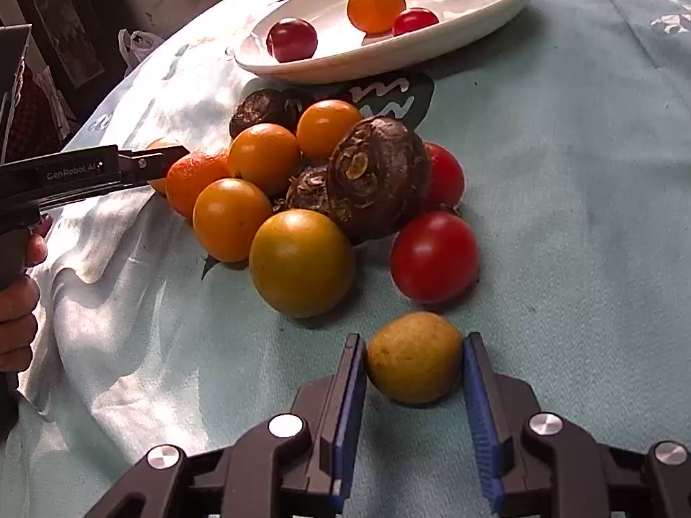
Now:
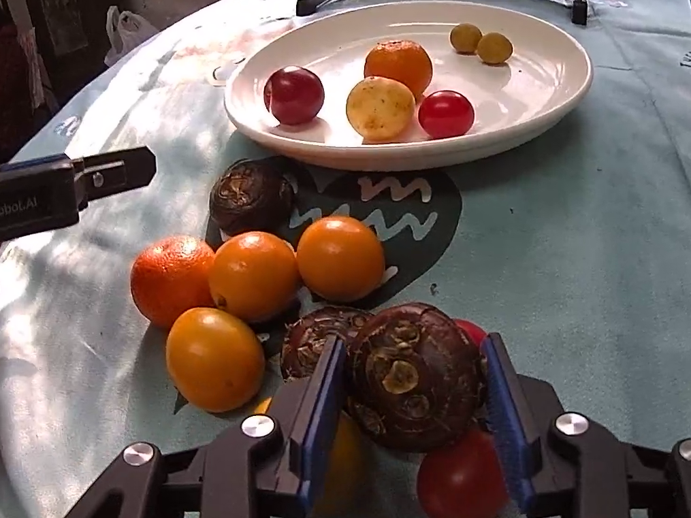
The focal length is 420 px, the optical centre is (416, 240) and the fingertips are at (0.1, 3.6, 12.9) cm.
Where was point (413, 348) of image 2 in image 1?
[366, 140]
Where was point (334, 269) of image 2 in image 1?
[324, 135]
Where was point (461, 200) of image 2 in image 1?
[433, 84]
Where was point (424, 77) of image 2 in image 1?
[398, 8]
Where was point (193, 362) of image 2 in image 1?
[213, 218]
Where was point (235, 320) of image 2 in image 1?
[246, 182]
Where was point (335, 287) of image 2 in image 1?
[326, 148]
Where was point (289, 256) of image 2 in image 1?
[291, 138]
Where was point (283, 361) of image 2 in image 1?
[285, 204]
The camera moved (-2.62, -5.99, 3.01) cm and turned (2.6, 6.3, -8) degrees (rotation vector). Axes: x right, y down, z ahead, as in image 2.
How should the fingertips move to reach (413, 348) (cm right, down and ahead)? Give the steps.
Same point in image 1: (366, 140)
Lens distortion: small
Without the rotation = (366, 140) rotated by (-2.6, -6.3, 8) degrees = (333, 149)
Disparity in y = 149 - 348 = -199 px
Pixels from centre = 149 - 240 = -91 px
Depth = (focal length * move down - pixels from centre * move ahead) / disparity = (420 * (-5.99) - (-91) * 3.01) / (-199) = (-2515.8 - (-273.91)) / (-199) = -2241.89 / (-199) = 11.3 cm
Right of the camera = (x - centre x) * depth / focal length = (413 - 416) * 11.3 / 420 = -0.1 cm
Down from the camera = (y - centre y) * depth / focal length = (348 - 240) * 11.3 / 420 = 2.9 cm
From the fingertips = (right, down, depth) - fingertips = (-0.1, 2.9, 11.3) - (0.1, 3.6, 12.9) = (-0.2, -0.7, -1.6) cm
Between the fingers? maybe
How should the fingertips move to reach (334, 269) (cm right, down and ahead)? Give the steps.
Same point in image 1: (324, 135)
Lens distortion: small
Without the rotation = (324, 135) rotated by (-2.6, -6.3, 8) degrees = (290, 137)
Disparity in y = 137 - 269 = -132 px
Pixels from centre = 137 - 240 = -103 px
Depth = (focal length * move down - pixels from centre * move ahead) / disparity = (420 * (-5.99) - (-103) * 3.01) / (-132) = (-2515.8 - (-310.03)) / (-132) = -2205.77 / (-132) = 16.7 cm
Right of the camera = (x - centre x) * depth / focal length = (334 - 416) * 16.7 / 420 = -3.3 cm
Down from the camera = (y - centre y) * depth / focal length = (269 - 240) * 16.7 / 420 = 1.2 cm
From the fingertips = (right, down, depth) - fingertips = (-3.3, 1.2, 16.7) - (0.1, 3.6, 12.9) = (-3.4, -2.4, 3.8) cm
Between the fingers? no
